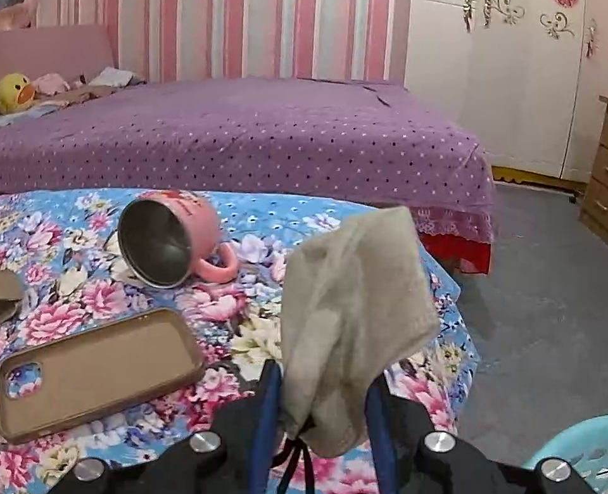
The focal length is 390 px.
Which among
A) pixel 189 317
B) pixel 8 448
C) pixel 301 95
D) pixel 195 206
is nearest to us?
pixel 8 448

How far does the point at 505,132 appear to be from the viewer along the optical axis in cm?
218.0

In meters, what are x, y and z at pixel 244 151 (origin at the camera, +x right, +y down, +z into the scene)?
(-0.153, -0.244, 0.971)

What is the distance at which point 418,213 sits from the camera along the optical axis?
997mm

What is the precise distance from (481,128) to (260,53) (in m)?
1.648

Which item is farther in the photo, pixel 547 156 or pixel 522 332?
pixel 547 156

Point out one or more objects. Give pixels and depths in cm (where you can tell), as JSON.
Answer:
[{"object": "beige cloth pouch", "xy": [354, 320], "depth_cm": 11.4}, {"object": "pink mug", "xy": [177, 241]}, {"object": "brown phone case", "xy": [97, 371], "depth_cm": 22.4}]

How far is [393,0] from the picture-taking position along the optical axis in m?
2.380

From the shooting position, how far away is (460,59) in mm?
2004

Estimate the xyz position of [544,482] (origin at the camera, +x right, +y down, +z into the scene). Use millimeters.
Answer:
(46, 45, 54)

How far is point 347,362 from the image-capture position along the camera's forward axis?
0.112m

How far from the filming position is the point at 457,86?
2.084m

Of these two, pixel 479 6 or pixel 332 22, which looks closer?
pixel 479 6

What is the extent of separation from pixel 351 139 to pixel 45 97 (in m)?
1.872

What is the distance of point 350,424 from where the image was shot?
0.365 ft

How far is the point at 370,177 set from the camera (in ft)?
3.190

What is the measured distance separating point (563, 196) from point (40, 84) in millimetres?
3321

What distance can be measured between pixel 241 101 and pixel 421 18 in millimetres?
1329
